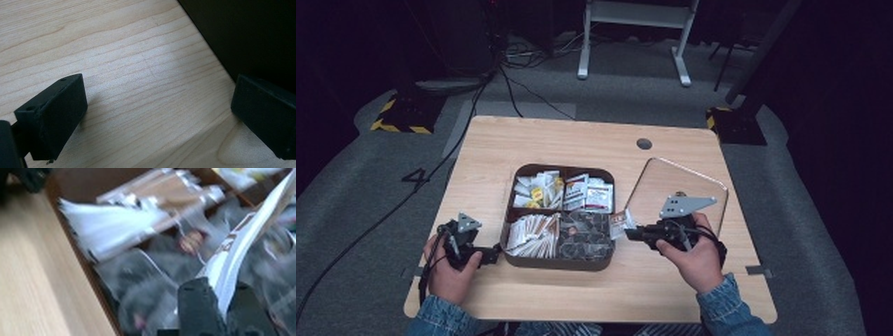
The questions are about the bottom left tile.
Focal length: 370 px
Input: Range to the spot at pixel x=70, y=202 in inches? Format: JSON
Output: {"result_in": 12.9}
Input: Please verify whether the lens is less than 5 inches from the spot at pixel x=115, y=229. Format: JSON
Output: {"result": false}
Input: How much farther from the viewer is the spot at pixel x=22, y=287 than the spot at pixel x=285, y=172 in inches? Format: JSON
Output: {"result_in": 2.2}
